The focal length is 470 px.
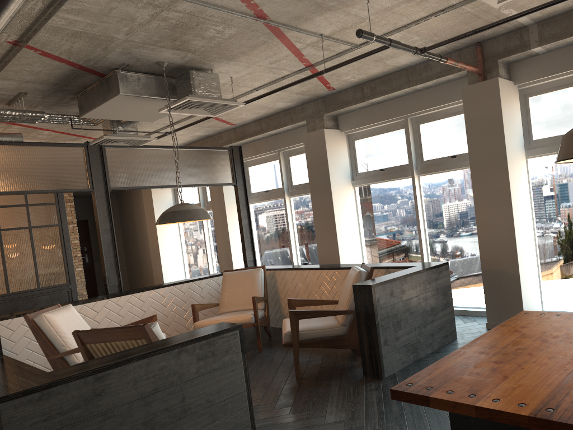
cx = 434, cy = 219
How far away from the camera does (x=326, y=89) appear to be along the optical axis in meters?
6.10

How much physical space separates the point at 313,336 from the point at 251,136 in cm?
451

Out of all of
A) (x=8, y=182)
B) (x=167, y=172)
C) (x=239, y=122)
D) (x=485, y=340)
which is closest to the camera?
(x=485, y=340)

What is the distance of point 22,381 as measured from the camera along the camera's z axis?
7.48 feet

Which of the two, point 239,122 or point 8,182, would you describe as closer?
point 8,182

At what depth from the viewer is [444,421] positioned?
311 cm

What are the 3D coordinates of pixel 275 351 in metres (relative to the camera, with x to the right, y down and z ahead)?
(-1.79, 1.49, 5.25)

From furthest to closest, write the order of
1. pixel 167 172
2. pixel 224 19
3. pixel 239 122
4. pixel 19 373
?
1. pixel 239 122
2. pixel 167 172
3. pixel 224 19
4. pixel 19 373

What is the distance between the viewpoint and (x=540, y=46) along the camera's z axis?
4.62 meters

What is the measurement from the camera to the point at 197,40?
4049 millimetres

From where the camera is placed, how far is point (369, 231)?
688 centimetres

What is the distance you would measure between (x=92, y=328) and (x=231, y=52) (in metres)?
2.67

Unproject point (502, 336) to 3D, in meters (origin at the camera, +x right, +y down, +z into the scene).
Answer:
(0.32, 0.56, 2.21)

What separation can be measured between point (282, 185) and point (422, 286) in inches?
169

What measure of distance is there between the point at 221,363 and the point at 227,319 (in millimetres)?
2561

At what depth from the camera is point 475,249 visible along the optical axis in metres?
5.81

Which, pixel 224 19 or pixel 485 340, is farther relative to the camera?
pixel 224 19

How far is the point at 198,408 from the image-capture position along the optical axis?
2751mm

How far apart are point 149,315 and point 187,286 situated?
1.82 ft

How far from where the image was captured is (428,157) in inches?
241

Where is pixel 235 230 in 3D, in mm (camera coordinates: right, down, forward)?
(-3556, 201, 8325)

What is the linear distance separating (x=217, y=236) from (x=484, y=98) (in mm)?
5898

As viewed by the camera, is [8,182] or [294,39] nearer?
[294,39]
